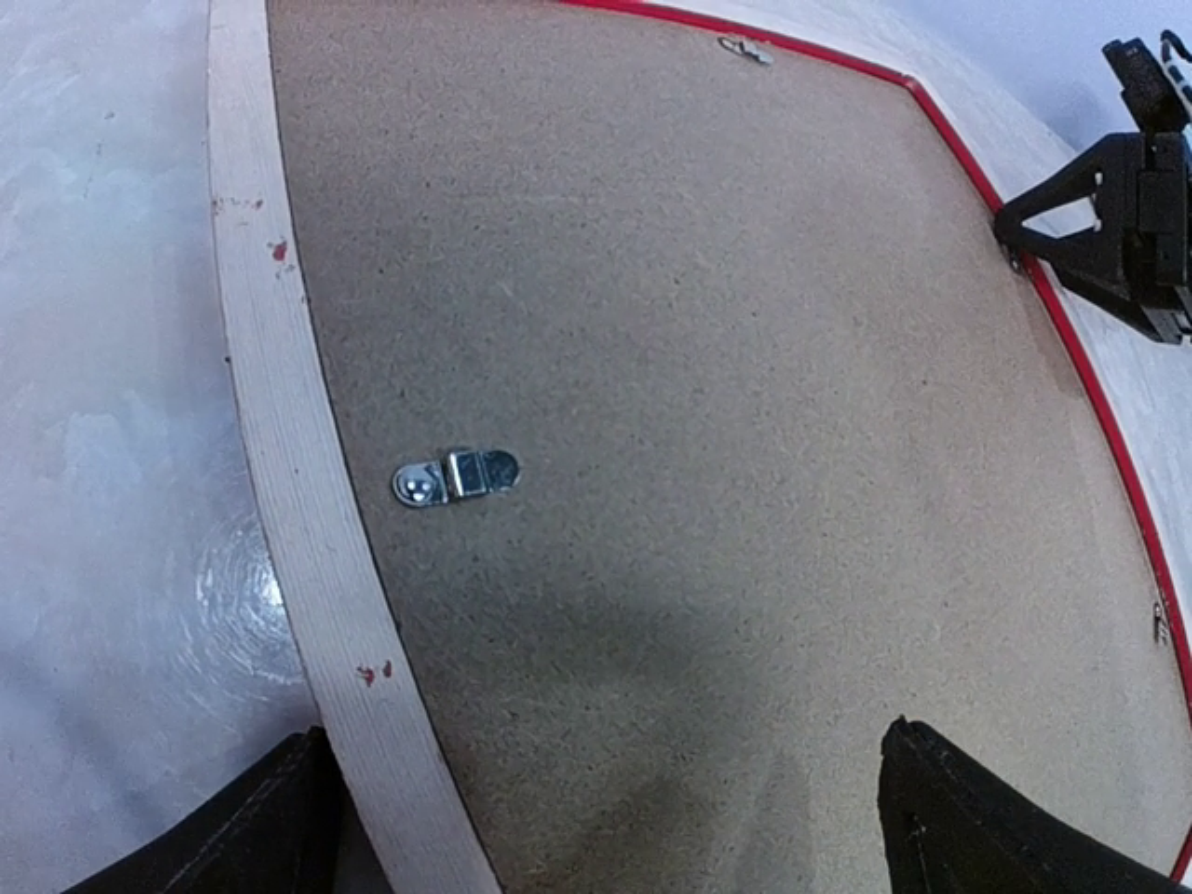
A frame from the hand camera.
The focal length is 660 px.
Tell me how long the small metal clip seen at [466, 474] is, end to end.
24 millimeters

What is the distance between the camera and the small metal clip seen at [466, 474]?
119 millimeters

